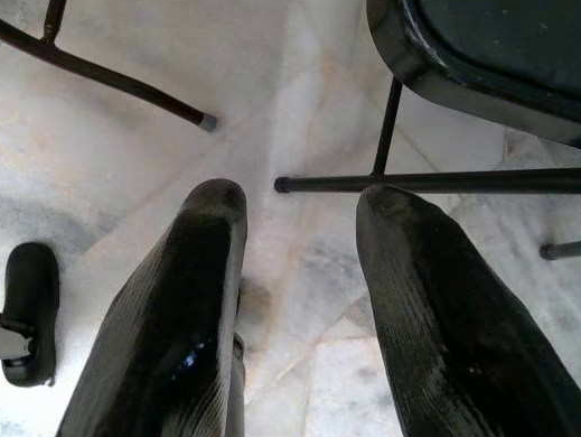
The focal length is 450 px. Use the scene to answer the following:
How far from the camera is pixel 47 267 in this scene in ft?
2.057

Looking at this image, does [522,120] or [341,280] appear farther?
[341,280]

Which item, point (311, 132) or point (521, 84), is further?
point (311, 132)

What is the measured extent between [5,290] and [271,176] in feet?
1.369

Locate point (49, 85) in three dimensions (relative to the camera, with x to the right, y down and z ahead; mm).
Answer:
(-361, -199, 654)

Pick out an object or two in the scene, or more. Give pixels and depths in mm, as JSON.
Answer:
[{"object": "black chair", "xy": [516, 18], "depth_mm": 290}]

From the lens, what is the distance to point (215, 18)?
694 millimetres

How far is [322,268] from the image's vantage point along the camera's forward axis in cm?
69.2

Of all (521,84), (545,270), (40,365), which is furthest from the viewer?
(545,270)

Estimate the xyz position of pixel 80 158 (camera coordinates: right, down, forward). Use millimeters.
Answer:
(-312, -89, 653)

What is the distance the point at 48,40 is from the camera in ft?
1.674

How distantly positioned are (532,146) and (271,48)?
1.512 feet

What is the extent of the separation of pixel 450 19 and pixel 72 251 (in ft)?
1.890

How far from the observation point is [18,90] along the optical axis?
2.130 ft

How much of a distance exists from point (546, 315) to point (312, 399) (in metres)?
0.398

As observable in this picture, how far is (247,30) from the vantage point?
69.9cm

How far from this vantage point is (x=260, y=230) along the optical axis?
68.2cm

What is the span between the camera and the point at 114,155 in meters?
0.658
